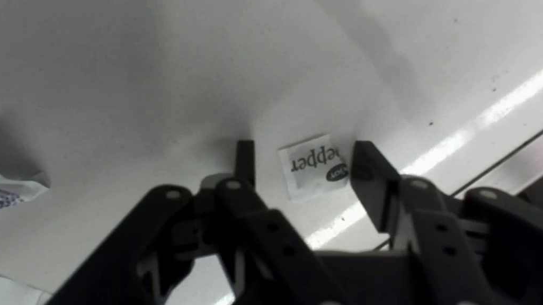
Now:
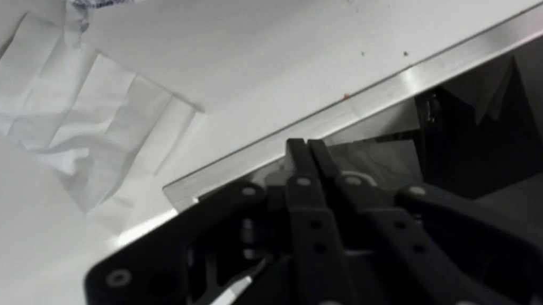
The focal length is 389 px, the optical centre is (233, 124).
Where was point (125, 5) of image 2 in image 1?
[14, 206]
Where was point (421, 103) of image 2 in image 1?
hidden
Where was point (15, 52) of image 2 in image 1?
out of view
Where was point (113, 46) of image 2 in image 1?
[5, 259]
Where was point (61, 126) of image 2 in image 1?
out of view
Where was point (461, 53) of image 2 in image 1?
hidden
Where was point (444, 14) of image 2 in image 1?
[435, 157]
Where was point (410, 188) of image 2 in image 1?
on the gripper
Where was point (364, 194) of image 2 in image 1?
on the gripper
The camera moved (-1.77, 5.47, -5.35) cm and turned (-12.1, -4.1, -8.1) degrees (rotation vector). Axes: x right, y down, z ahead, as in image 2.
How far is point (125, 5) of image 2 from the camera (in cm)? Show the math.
Match in image 1: (14, 206)
Lens distortion: small
With the camera's turn undone = (14, 206) rotated by (12.1, 4.1, 8.1) degrees = (49, 93)
Shift in y = 93 - 5 = 88 px
Pixels from centre = 93 - 124 = -31 px
Depth = (focal length · move down - pixels from centre · move ahead) / shift = (389 · 5.47 - (-31) · (-5.35)) / 88 = (2127.83 - 165.85) / 88 = 1961.98 / 88 = 22.3 cm
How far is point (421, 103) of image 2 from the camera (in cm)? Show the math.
Match in image 1: hidden, so can't triangulate
Depth by eye ≈ 53.3 cm
